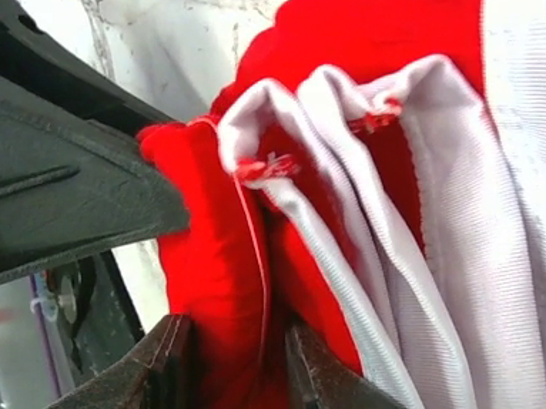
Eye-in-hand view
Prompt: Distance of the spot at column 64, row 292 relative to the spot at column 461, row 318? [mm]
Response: 303mm

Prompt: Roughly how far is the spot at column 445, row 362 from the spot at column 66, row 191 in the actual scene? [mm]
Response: 104mm

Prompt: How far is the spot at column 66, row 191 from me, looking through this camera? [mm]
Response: 146mm

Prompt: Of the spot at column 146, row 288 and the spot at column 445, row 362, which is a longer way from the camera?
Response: the spot at column 146, row 288

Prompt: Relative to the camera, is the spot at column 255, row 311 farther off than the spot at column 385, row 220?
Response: yes

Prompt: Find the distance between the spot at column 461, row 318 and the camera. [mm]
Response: 94mm

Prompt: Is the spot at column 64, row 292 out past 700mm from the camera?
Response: no

